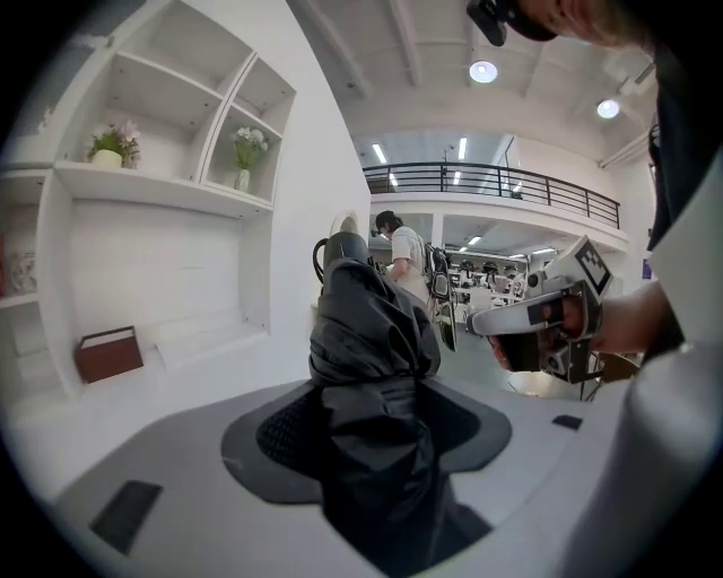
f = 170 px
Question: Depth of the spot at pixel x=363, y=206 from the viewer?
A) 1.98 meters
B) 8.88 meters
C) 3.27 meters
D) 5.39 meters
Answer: A)

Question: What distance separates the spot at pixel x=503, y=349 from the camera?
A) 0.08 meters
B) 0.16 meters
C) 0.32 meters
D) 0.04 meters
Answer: B)

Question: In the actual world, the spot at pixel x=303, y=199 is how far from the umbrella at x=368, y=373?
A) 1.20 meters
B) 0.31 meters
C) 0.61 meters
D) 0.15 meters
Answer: A)

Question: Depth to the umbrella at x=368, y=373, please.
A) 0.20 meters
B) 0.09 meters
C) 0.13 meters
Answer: B)

